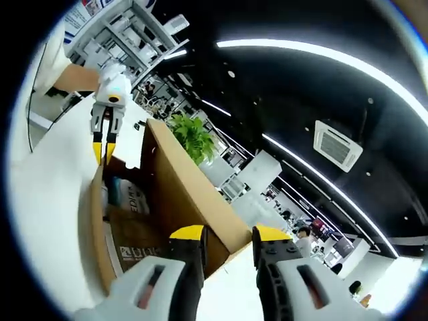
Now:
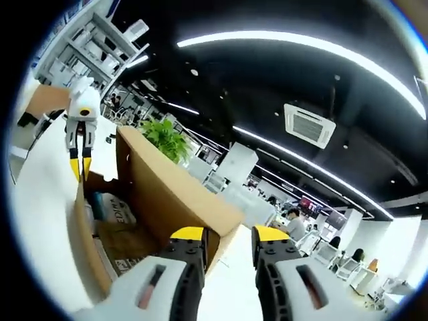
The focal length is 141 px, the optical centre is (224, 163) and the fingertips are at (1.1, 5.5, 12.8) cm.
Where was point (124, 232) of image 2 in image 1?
[134, 221]
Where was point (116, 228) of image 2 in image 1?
[128, 215]
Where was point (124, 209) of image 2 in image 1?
[140, 199]
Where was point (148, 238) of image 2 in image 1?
[157, 230]
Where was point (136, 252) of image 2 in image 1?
[143, 242]
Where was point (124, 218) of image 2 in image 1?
[138, 207]
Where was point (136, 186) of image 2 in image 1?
[156, 178]
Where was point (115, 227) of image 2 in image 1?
[127, 215]
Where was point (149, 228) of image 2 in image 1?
[160, 221]
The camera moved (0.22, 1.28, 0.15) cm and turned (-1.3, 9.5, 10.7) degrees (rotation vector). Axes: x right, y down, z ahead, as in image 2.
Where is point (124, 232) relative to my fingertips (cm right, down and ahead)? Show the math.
Same point in image 1: (134, 221)
Lens distortion: too large to triangulate
Depth by eye ≈ 18.3 cm
Right of the camera ≈ -18.2 cm
Down from the camera ≈ 12.4 cm
From the fingertips = (right, down, depth) - fingertips = (-18.2, 12.4, 18.3) - (1.1, 5.5, 12.8) = (-19.3, 6.9, 5.5) cm
Would closing now pinch that exact spot? no
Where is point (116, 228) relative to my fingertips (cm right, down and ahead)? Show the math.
Same point in image 1: (128, 215)
Lens distortion: too large to triangulate
Depth by eye ≈ 17.6 cm
Right of the camera ≈ -19.3 cm
Down from the camera ≈ 11.6 cm
From the fingertips = (right, down, depth) - fingertips = (-19.3, 11.6, 17.6) - (1.1, 5.5, 12.8) = (-20.4, 6.1, 4.8) cm
Would closing now pinch that exact spot? no
